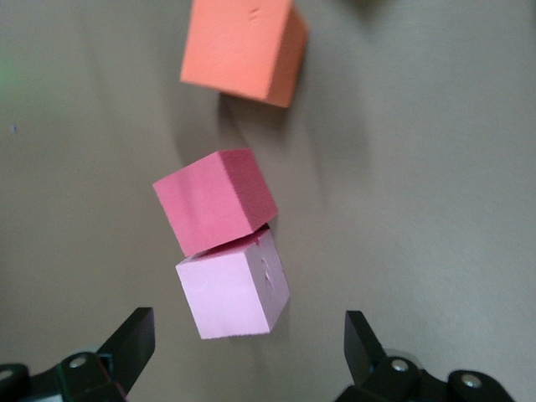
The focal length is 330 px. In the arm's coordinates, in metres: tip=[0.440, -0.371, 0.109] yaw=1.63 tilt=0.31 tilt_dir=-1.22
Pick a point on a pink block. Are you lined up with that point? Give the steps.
Pink block: pixel (235, 286)
Going straight down, the gripper lands at: (299, 253)
Offset right in the picture ~ -0.032 m
Offset up in the picture ~ -0.007 m
Picture right, in the arm's axes = (cos(yaw), sin(yaw)) = (cos(1.63), sin(1.63)) = (-0.059, 0.998)
Picture up, in the arm's axes = (-sin(yaw), cos(yaw)) = (-0.998, -0.059)
Move = offset right * picture right + offset up * picture up = -0.032 * (-0.059, 0.998) + (-0.007) * (-0.998, -0.059) = (0.009, -0.032) m
Target = tip + move = (0.440, -0.371) + (0.009, -0.032) = (0.449, -0.403) m
Distance to move = sqrt(0.009**2 + (-0.032)**2) = 0.033 m
Lined up (within 0.02 m)? 0.033 >= 0.02, so no
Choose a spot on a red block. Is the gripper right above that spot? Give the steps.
Red block: pixel (244, 50)
Going straight down, the gripper lands at: (299, 253)
Offset right in the picture ~ -0.020 m
Offset up in the picture ~ 0.147 m
Picture right, in the arm's axes = (cos(yaw), sin(yaw)) = (cos(1.63), sin(1.63)) = (-0.059, 0.998)
Picture up, in the arm's axes = (-sin(yaw), cos(yaw)) = (-0.998, -0.059)
Move = offset right * picture right + offset up * picture up = -0.020 * (-0.059, 0.998) + 0.147 * (-0.998, -0.059) = (-0.146, -0.029) m
Target = tip + move = (0.440, -0.371) + (-0.146, -0.029) = (0.294, -0.400) m
Distance to move = sqrt((-0.146)**2 + (-0.029)**2) = 0.149 m
Lined up (within 0.02 m)? 0.149 >= 0.02, so no
